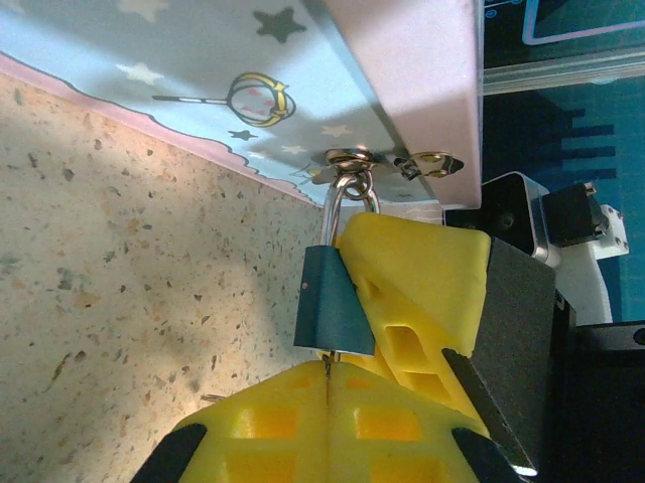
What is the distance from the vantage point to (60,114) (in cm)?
7.6

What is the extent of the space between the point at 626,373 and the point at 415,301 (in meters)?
0.071

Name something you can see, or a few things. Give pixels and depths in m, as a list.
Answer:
- tin (202,60): 0.063 m

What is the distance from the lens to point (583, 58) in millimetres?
732

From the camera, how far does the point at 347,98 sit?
7.3 centimetres

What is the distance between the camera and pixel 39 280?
7.2 centimetres

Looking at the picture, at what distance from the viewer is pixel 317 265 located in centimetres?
9.5

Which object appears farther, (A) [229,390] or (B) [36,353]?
(A) [229,390]

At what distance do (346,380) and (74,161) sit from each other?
0.232 feet

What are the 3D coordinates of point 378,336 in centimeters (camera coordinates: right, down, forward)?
(1.4, 2.4, 9.8)

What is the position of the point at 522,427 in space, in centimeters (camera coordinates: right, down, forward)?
(4.5, 4.2, 8.8)

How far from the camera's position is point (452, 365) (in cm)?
8.8

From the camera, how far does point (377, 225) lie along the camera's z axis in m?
0.101

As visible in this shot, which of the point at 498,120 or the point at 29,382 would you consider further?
the point at 498,120

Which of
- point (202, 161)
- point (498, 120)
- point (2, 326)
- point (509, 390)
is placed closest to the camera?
point (2, 326)

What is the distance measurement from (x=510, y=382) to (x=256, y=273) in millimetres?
87

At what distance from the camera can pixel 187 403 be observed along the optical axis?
108mm

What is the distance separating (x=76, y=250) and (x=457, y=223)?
15.3cm
